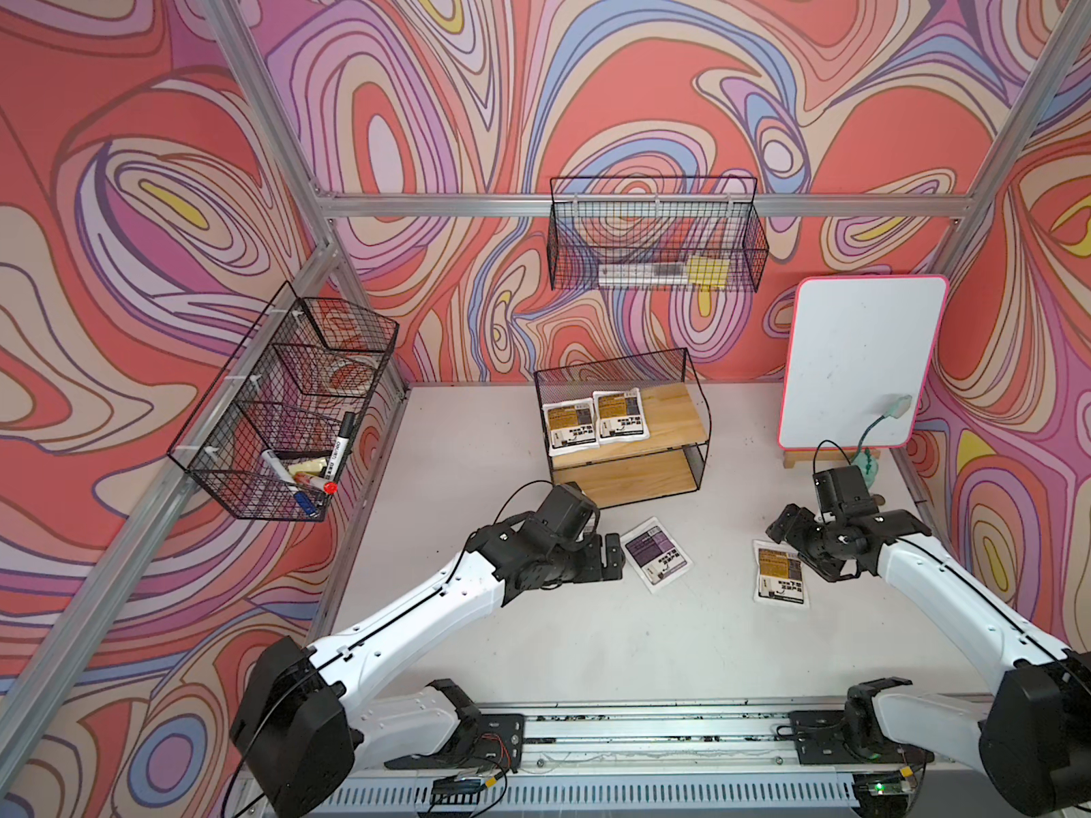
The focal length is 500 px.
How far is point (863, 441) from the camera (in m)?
0.942
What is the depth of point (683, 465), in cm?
106.5
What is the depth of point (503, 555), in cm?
55.4
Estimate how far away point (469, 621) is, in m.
0.518
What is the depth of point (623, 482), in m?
1.031
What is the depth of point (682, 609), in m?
0.883
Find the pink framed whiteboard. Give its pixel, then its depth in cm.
(847, 358), 96.3 cm
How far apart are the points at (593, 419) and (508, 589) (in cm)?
43.7
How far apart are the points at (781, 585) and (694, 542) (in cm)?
17.1
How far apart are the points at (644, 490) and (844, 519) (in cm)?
43.7
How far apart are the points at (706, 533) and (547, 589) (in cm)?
40.0
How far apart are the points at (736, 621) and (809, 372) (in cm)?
48.6
